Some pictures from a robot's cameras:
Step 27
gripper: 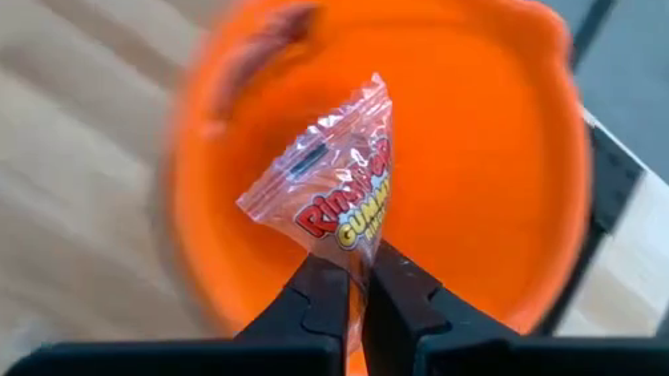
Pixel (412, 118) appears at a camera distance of twenty-five centimetres.
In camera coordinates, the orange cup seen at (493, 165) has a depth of twenty-one centimetres.
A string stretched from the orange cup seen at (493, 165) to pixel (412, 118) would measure six centimetres.
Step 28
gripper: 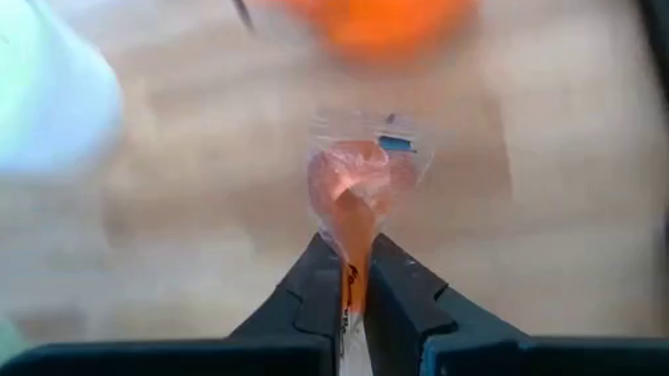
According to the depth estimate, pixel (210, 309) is thirty centimetres from the camera.
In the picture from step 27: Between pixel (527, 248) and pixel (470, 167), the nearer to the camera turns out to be pixel (527, 248).
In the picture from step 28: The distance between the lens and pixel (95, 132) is thirty-one centimetres.
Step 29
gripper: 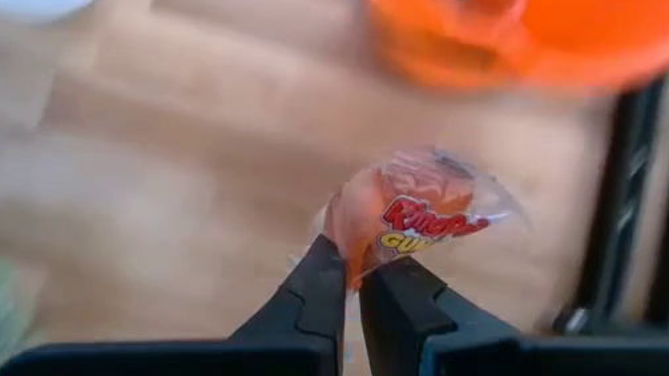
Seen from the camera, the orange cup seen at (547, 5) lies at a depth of twenty-seven centimetres.
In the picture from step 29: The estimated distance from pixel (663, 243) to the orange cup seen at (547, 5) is nineteen centimetres.
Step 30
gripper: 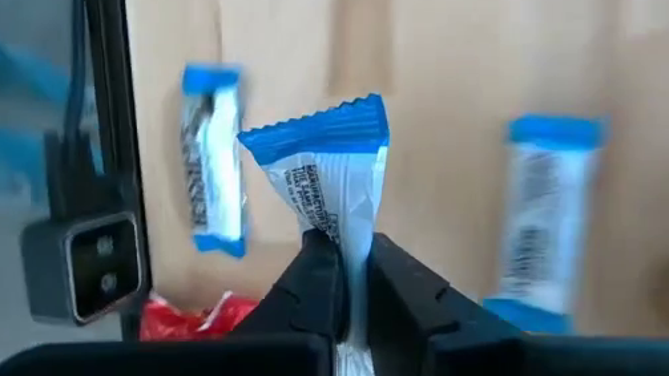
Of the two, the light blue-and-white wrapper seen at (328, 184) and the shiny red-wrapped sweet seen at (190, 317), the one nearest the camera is the light blue-and-white wrapper.
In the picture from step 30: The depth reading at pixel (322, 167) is ten centimetres.
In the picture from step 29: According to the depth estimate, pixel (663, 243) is thirty-one centimetres from the camera.
